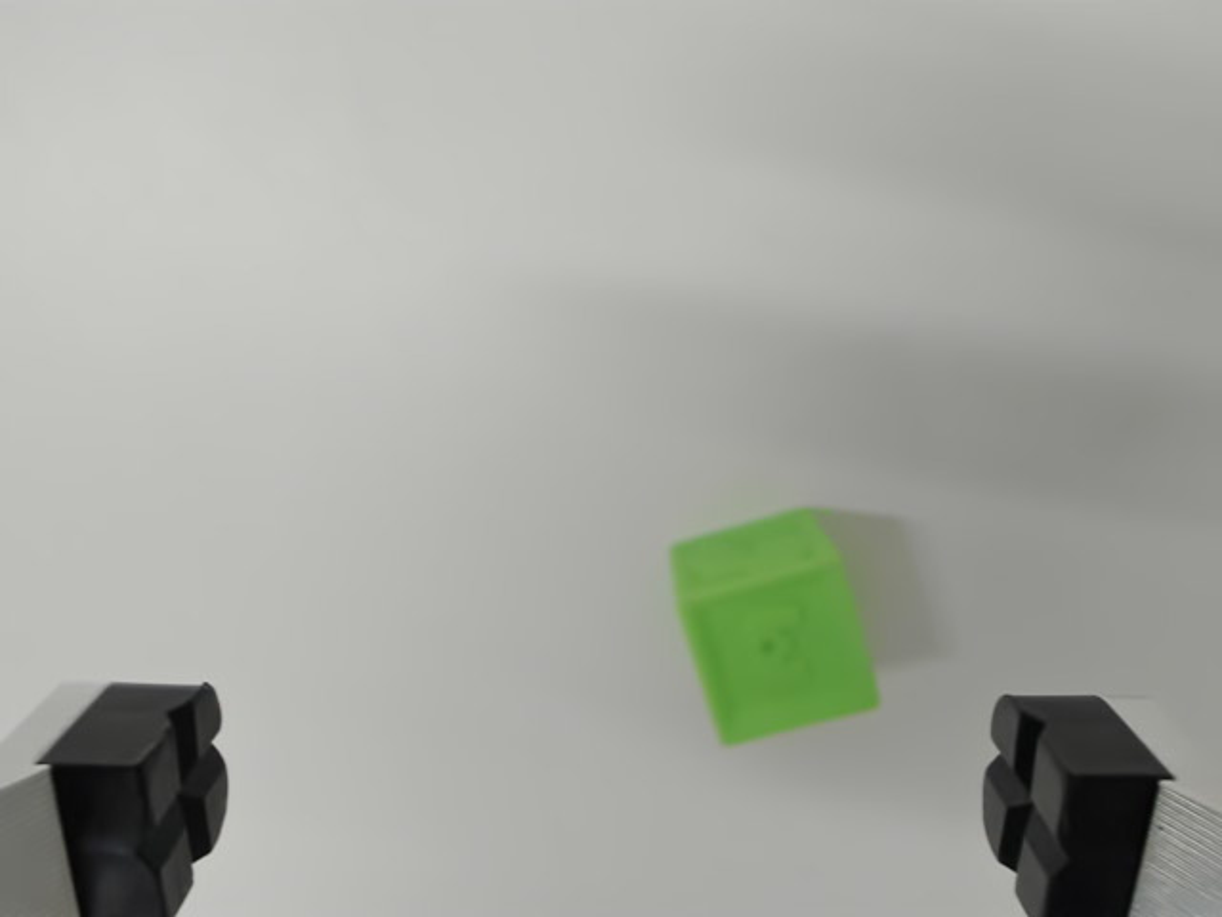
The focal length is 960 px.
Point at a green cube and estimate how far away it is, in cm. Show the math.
Position in the image: (760, 587)
Edges: (744, 526), (801, 725)
Apparent span = sqrt((801 - 744)^2 + (725 - 526)^2) = 207 px
True span ≈ 7.0 cm
Distance from the camera = focal length * true span / apparent span = 960 * 7.0 / 207 = 32.5 cm
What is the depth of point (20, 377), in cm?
34.0
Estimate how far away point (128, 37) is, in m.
0.31
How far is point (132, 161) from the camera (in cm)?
32.3
